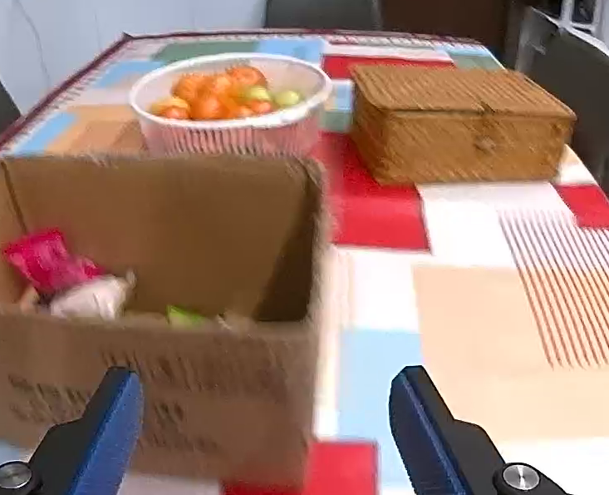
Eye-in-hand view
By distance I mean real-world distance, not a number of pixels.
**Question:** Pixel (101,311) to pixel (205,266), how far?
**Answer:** 8.1cm

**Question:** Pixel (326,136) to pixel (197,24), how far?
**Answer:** 147.5cm

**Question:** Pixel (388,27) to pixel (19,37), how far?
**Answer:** 166.6cm

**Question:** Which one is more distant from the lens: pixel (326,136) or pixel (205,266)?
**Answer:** Pixel (326,136)

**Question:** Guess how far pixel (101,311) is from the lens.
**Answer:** 33.3cm

